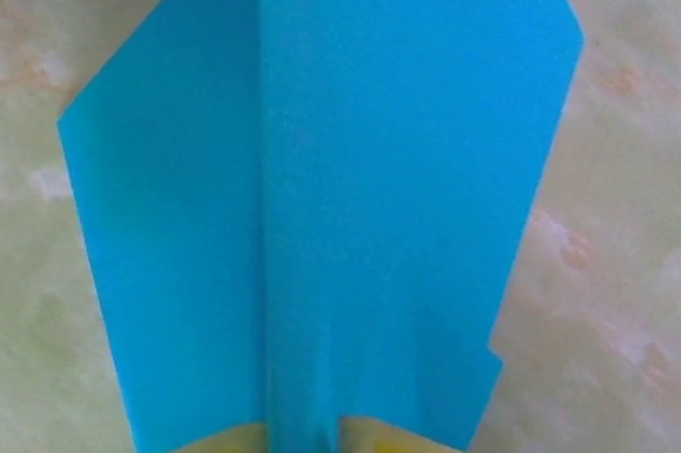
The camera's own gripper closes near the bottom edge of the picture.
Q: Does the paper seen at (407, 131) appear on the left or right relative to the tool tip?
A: right
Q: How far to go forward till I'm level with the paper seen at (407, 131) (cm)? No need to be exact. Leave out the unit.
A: 7
